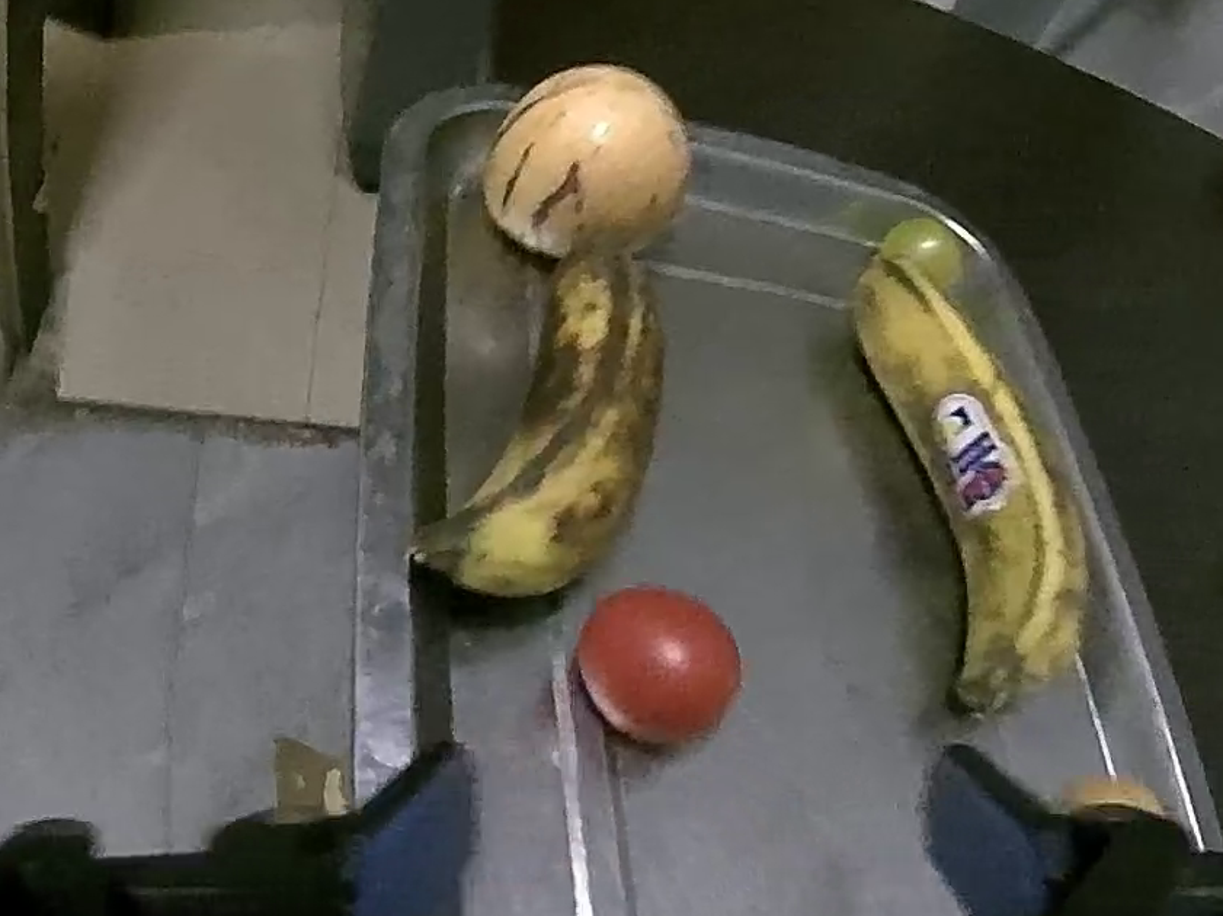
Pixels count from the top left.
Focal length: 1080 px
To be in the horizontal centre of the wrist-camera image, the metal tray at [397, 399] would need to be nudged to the right.
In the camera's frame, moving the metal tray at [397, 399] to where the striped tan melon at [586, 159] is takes 3.6 centimeters right, 6.3 centimeters up and 3.3 centimeters forward.
